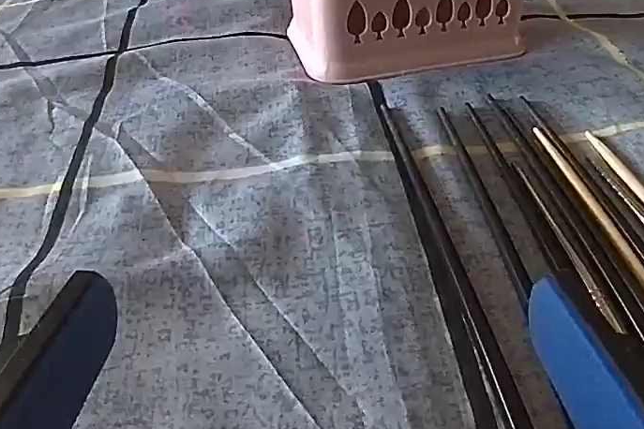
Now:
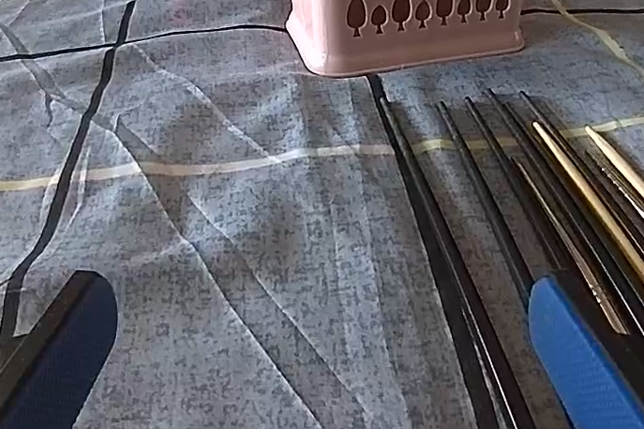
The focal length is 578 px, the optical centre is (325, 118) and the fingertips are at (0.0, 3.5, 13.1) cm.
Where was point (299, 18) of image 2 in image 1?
[300, 25]
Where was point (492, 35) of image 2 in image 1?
[492, 40]
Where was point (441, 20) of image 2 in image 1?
[441, 26]
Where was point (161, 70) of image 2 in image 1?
[163, 77]
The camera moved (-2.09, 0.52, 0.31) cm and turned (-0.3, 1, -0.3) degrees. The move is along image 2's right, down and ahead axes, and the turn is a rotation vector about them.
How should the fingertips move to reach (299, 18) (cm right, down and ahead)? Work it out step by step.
Match in image 1: (300, 25)
Lens distortion: small
Without the rotation = (300, 25) rotated by (0.3, -1, 0.3) degrees = (290, 22)
Shift in x = 290 − 299 = -9 px, too small to triangulate
Depth by eye ≈ 37.5 cm
Right of the camera = (x − centre x) × depth / focal length = (299 − 325) × 37.5 / 578 = -1.7 cm
Down from the camera = (y − centre y) × depth / focal length = (18 − 118) × 37.5 / 578 = -6.5 cm
From the fingertips = (right, down, depth) − fingertips = (-1.7, -6.5, 37.5) − (0.0, 3.5, 13.1) = (-1.7, -10.0, 24.4) cm
Between the fingers? no
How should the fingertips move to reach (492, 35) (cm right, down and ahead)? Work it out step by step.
Match in image 1: (492, 40)
Lens distortion: too large to triangulate
Depth by eye ≈ 36.0 cm
Right of the camera ≈ 10.8 cm
Down from the camera ≈ -5.4 cm
From the fingertips = (right, down, depth) − fingertips = (10.8, -5.4, 36.0) − (0.0, 3.5, 13.1) = (10.8, -8.9, 22.9) cm
Between the fingers? no
